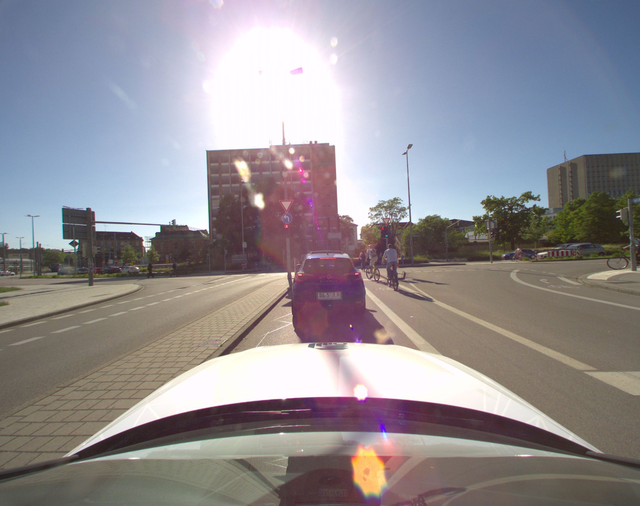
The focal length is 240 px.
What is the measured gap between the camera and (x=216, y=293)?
10.1 m

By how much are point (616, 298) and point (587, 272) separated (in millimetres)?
7134

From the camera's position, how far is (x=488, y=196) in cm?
4549

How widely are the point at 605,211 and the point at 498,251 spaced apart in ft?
70.1

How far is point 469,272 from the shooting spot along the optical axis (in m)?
14.9

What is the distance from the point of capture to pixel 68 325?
20.3 feet

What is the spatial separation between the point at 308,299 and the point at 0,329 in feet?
26.5

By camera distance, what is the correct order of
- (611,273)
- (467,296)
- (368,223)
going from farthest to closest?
(368,223), (611,273), (467,296)

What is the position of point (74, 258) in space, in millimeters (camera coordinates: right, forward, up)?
(-44192, 42345, -1154)

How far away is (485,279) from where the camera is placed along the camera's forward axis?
1214 cm

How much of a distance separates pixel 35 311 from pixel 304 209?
49.5 metres

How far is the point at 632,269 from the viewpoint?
38.2 ft

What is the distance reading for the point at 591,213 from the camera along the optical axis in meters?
46.4

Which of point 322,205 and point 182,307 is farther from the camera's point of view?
point 322,205

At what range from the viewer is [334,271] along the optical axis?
553cm

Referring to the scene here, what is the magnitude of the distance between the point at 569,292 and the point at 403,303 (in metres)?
6.26

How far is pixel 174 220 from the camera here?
2720 centimetres

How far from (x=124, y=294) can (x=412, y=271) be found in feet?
55.6

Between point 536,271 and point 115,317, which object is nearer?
point 115,317

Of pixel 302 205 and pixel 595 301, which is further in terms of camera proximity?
pixel 302 205

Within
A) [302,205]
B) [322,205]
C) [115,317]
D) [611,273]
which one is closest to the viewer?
[115,317]

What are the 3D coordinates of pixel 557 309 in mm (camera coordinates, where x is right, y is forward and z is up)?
(5911, 6085, -1449)

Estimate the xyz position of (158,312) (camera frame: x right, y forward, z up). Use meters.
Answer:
(-4.79, 6.92, -1.73)
